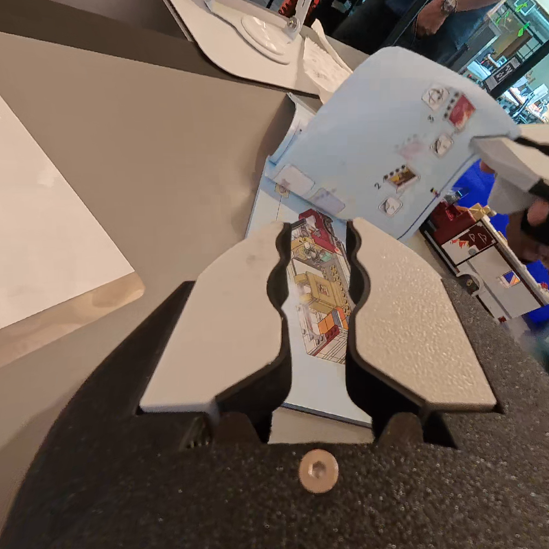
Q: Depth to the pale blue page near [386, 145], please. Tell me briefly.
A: 23.8 cm, roughly.
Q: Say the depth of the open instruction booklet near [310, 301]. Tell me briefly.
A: Close to 23.0 cm.
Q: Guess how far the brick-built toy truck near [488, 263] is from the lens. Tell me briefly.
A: Estimated at 33.9 cm.
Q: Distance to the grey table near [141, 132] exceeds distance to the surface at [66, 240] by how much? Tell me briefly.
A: 5.5 cm behind.
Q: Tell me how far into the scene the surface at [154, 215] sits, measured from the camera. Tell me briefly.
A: Its depth is about 20.5 cm.
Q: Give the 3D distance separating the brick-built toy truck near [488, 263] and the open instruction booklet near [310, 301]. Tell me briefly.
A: 24.3 cm
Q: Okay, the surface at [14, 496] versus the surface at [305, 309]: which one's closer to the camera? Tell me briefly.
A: The closer one is the surface at [14, 496].
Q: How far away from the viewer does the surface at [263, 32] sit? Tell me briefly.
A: Roughly 38.8 cm from the viewpoint.
